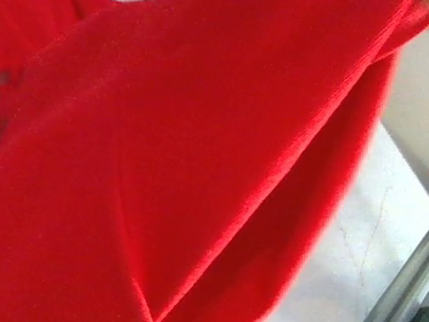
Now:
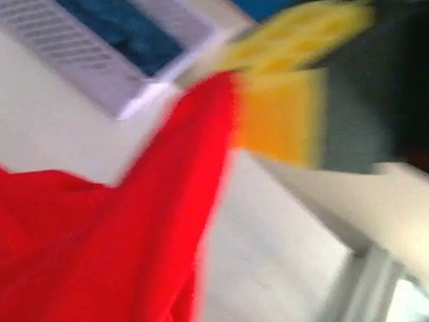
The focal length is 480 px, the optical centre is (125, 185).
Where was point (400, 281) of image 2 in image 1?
out of view
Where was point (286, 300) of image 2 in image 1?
[362, 252]
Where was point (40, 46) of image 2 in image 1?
out of view
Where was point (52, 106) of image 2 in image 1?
out of view
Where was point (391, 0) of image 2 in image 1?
moved
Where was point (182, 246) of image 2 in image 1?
moved
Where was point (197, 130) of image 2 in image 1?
moved
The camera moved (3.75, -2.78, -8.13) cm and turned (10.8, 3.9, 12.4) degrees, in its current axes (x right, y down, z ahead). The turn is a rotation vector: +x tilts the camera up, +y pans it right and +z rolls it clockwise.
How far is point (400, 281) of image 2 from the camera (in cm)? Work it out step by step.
In image 1: out of view, so can't triangulate
Estimated depth ≈ 70.4 cm
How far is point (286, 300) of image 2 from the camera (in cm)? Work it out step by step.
In image 1: (362, 252)
Lens distortion: small
Corrected for the turn = (362, 252) rotated by (-10.8, -3.9, -12.4) degrees = (349, 293)
Shift in x = 349 − 286 = 63 px
Pixels from centre = 349 − 125 = 224 px
Depth = (focal length × move right − pixels from centre × move ahead) / shift = (480 × 3.75 − 224 × (-8.13)) / 63 = (1800 − (-1821.12)) / 63 = 3621.12 / 63 = 57.5 cm
